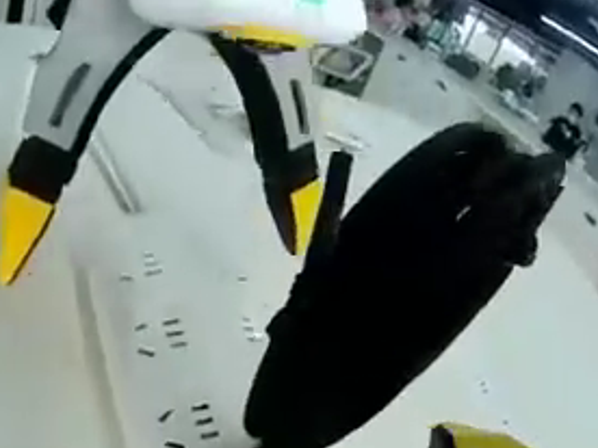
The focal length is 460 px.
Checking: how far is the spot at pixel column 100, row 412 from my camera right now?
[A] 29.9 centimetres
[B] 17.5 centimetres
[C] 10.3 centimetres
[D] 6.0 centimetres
[B]
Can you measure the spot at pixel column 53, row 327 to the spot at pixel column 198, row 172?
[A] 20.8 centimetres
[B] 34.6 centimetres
[A]
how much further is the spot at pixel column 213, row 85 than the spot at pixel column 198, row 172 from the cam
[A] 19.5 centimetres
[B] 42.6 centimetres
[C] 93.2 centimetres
[A]
